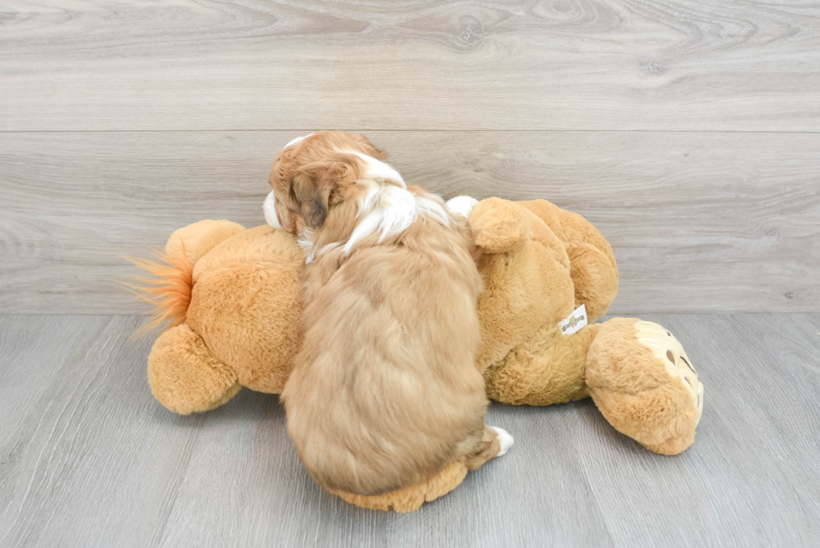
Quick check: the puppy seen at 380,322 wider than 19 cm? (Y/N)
N
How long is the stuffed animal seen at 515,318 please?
46.3 cm
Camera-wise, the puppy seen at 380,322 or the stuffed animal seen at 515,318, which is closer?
the puppy
